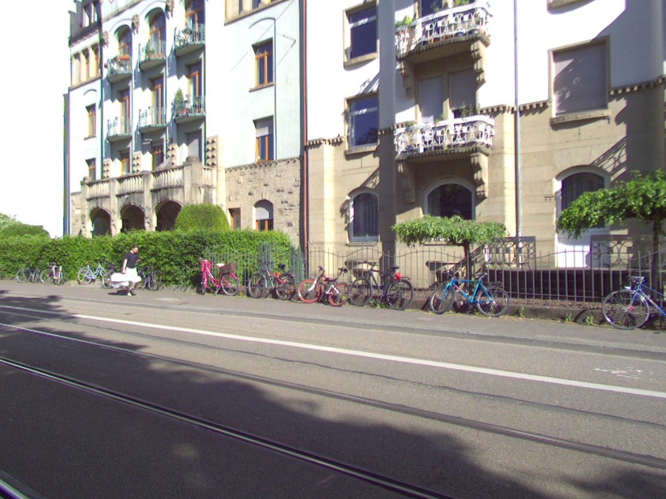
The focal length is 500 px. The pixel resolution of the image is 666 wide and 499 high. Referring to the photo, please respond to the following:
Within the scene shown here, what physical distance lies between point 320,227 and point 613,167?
1000cm

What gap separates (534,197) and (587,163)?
1679mm

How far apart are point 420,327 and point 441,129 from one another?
10.0 m

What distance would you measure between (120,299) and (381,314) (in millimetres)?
8951

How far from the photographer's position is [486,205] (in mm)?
16681

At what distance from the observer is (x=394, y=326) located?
9.64 m

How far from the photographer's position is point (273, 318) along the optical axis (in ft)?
36.3

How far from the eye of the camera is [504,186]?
16.4 m

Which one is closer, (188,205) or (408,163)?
(408,163)

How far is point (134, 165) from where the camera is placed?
26.9 meters

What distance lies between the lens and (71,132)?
104 ft

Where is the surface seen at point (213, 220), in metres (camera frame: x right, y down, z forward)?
(-4.40, -1.02, 17.95)

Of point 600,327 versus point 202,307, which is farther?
point 202,307

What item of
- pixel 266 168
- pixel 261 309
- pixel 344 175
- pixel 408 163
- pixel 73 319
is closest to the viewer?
pixel 73 319

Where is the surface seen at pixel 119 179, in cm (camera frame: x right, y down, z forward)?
(-1113, -356, 2500)

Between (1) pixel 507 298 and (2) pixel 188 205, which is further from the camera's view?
(2) pixel 188 205

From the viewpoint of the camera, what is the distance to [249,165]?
22.8 m

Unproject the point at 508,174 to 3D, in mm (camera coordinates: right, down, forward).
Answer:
(5441, -2310, 16351)

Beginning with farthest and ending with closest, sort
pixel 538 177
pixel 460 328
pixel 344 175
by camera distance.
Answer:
pixel 344 175 → pixel 538 177 → pixel 460 328

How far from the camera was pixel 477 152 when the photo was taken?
52.4 feet

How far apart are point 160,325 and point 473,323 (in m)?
6.25

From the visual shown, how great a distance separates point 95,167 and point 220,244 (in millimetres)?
18354

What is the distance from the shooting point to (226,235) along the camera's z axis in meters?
16.8
